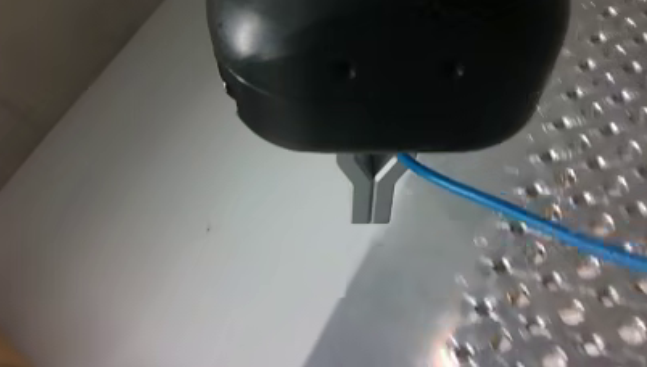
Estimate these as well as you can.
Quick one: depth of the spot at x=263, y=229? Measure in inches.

48.4 in

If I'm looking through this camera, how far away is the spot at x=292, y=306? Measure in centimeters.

105.7 cm

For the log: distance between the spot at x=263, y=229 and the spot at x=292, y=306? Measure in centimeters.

24.4 cm

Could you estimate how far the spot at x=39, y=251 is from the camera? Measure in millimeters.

1612 mm

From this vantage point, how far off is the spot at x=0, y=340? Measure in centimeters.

143.3 cm

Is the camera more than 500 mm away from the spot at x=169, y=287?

yes

